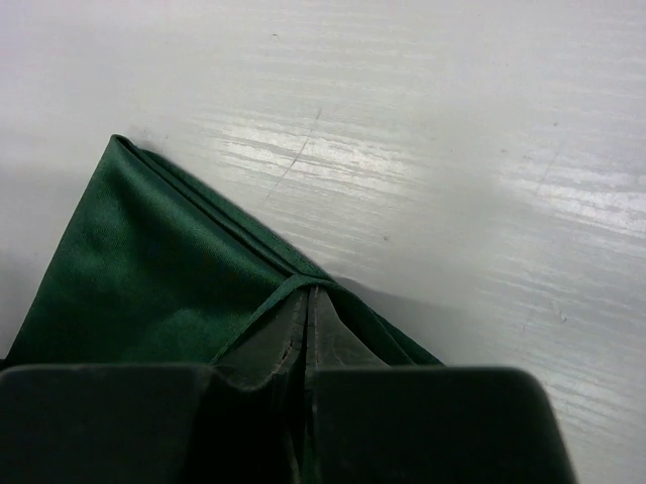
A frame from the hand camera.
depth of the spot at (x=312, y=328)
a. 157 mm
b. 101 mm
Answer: b. 101 mm
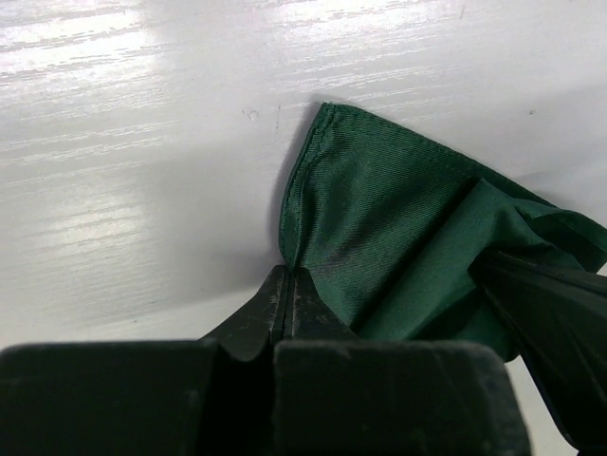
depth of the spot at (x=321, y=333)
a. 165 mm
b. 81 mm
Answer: b. 81 mm
